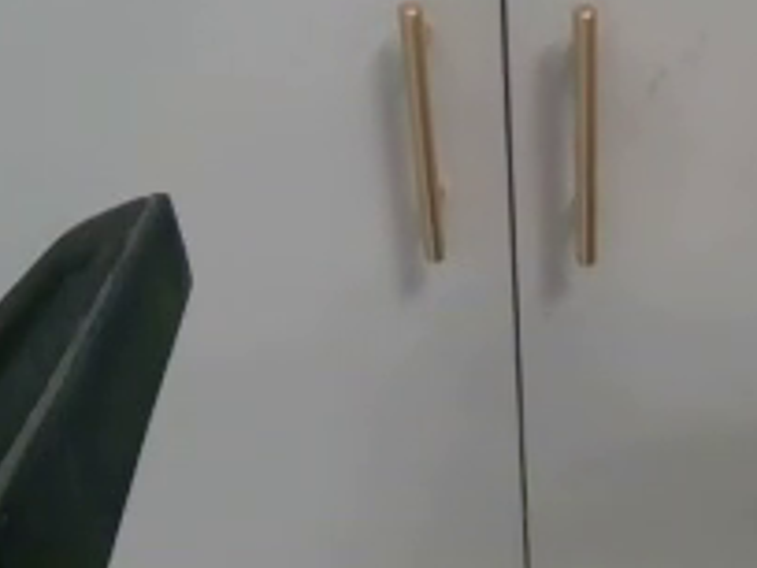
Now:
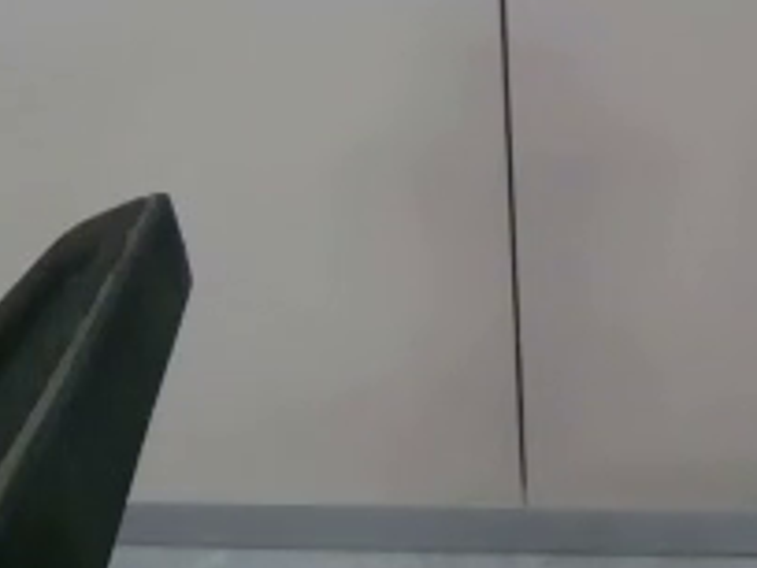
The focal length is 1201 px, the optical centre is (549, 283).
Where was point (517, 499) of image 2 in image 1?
out of view
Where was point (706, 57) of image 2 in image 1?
[685, 385]
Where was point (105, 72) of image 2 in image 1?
[188, 387]
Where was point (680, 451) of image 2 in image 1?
out of view
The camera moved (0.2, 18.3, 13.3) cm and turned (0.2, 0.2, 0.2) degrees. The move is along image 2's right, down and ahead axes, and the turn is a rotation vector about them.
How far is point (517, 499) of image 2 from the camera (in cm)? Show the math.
Same point in image 1: out of view, so can't triangulate
Estimated depth ≈ 84.1 cm
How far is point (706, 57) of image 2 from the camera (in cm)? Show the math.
Same point in image 1: (685, 385)
Lens distortion: small
Without the rotation = (685, 385) rotated by (-0.2, -0.2, -0.2) degrees = (681, 389)
Disparity in y = 389 - 57 = 332 px
Pixels from centre = 389 - 283 = 106 px
Depth = (focal length × move down - pixels from centre × move ahead) / disparity = (1201 × 18.3 - 106 × 13.3) / 332 = (21978.3 - 1409.8) / 332 = 20568.5 / 332 = 62.0 cm
